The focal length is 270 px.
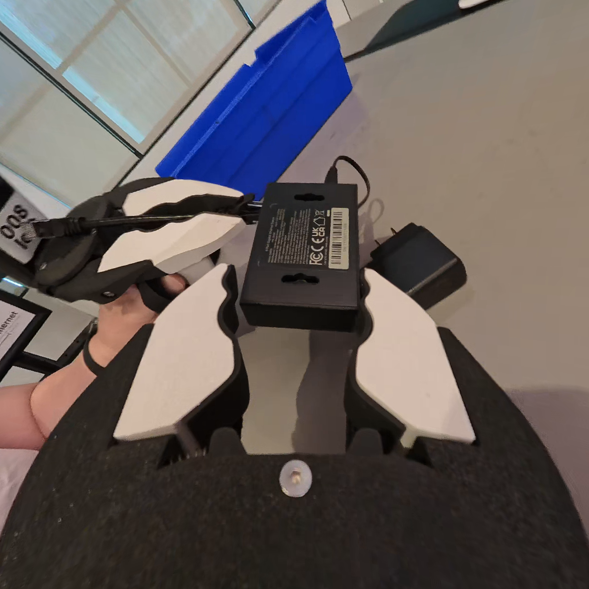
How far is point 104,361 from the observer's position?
248 mm

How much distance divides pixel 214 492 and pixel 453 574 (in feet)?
0.124

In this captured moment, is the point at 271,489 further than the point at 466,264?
No

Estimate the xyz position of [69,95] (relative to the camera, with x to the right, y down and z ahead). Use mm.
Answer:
(-1700, -1507, 2047)

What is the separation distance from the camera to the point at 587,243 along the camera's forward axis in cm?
12.6

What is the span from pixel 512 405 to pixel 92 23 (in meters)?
3.157

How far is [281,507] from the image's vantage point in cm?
4.6

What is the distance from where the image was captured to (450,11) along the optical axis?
0.329 metres

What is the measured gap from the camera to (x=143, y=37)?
2113 millimetres

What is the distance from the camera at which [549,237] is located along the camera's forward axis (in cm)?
13.7

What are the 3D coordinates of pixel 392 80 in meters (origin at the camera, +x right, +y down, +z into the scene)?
(0.121, -0.264, 0.327)

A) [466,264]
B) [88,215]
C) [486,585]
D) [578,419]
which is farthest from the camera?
[88,215]

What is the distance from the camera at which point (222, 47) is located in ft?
7.769

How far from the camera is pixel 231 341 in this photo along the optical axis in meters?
0.082

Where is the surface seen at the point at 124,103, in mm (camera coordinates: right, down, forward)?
(-1388, -1568, 2211)

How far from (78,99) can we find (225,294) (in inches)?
116.69

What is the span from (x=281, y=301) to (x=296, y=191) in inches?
2.76

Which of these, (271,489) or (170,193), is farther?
(170,193)

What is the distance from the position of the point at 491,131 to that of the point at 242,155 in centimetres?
26.0

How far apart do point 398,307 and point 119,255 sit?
161 mm

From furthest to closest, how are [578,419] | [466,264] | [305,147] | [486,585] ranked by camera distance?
[305,147] > [466,264] > [578,419] > [486,585]

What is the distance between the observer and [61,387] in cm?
30.5

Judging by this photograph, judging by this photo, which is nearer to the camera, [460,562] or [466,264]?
[460,562]
